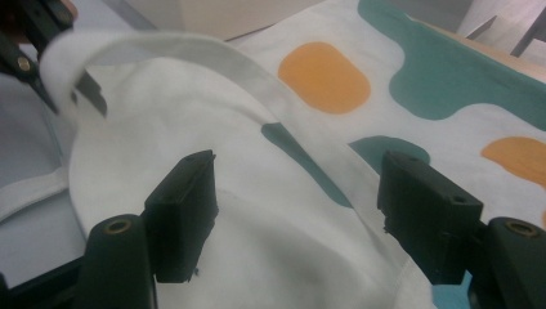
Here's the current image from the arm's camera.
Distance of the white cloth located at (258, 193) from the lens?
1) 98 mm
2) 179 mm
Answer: 2
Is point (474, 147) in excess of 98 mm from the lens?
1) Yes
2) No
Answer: 1
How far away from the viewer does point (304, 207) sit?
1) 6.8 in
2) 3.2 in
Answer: 1
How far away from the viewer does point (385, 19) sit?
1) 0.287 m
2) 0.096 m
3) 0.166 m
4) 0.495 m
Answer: 1
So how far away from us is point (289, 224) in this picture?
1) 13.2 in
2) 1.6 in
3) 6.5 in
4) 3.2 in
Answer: 3
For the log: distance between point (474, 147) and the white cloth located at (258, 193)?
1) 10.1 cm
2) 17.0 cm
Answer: 2
